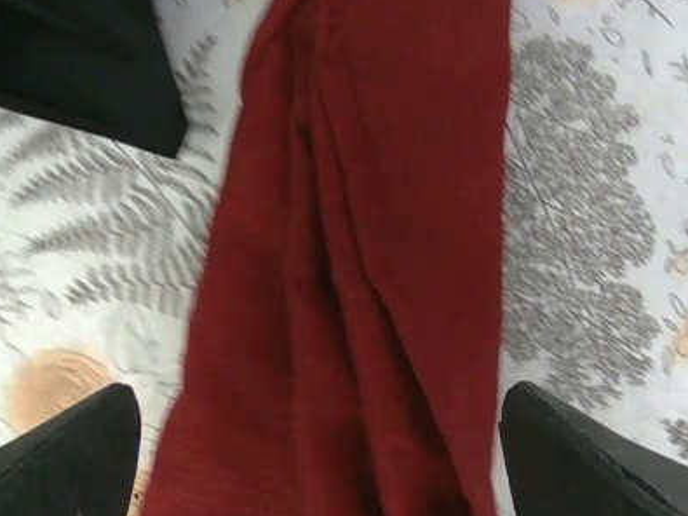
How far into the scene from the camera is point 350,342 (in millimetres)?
229

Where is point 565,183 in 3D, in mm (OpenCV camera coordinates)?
(78, -26, 271)

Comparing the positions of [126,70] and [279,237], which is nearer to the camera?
[126,70]

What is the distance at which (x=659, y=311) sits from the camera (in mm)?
270

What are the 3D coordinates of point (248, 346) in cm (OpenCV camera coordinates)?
(-3.2, 2.9, 24.8)

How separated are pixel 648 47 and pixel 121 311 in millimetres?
209

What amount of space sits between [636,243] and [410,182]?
8.9cm

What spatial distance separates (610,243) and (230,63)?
0.15m

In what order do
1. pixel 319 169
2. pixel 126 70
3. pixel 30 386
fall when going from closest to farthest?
pixel 126 70
pixel 319 169
pixel 30 386

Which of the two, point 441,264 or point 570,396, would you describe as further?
point 570,396

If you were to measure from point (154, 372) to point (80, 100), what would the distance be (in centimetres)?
10.2

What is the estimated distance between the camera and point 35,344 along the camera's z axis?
0.26m

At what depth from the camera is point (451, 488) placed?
22.3 centimetres

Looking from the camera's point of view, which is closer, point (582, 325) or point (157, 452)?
point (157, 452)

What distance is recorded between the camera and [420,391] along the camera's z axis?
0.23 meters

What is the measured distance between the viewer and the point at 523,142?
27.1cm

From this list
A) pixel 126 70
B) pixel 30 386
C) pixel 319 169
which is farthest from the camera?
pixel 30 386

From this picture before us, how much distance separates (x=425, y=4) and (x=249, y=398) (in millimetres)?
139

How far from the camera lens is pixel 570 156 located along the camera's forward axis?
271mm

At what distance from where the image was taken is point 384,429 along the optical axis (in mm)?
222

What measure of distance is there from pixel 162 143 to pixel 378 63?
0.238ft

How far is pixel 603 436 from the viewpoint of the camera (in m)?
0.11

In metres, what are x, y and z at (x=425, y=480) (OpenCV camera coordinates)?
(0.024, 0.066, 0.222)
